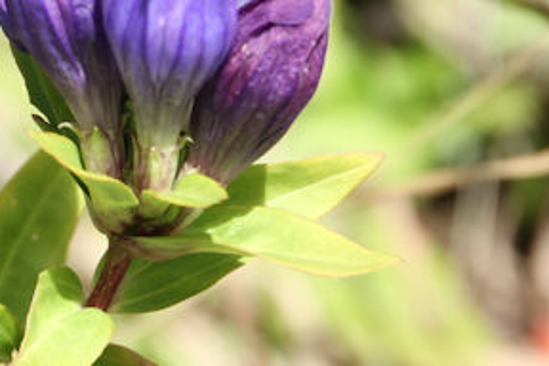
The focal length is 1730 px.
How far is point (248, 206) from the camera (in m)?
0.225
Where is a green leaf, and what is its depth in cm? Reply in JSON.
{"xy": [271, 241], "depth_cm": 22.0}
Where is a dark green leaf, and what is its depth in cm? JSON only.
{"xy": [21, 235], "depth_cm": 24.9}
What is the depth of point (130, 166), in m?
0.220
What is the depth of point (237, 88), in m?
0.215
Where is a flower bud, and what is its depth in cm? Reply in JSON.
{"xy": [264, 75], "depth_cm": 21.4}
